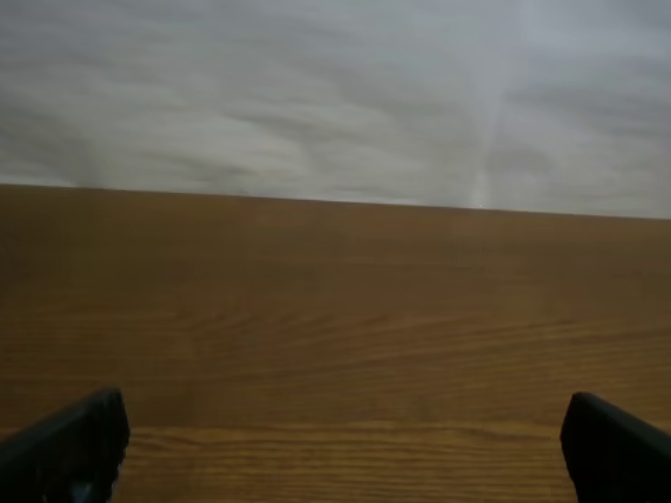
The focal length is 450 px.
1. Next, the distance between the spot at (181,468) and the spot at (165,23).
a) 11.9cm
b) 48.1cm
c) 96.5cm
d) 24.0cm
b)
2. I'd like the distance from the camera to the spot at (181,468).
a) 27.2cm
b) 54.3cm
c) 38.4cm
a)
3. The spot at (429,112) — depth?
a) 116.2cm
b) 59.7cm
b)
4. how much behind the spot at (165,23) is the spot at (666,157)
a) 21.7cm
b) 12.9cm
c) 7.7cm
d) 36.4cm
b)
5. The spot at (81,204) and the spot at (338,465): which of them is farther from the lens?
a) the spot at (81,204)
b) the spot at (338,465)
a)
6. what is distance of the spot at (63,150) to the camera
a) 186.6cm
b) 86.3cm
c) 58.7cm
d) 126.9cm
c)
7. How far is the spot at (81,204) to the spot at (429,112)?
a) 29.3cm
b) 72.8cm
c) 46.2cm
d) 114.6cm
c)
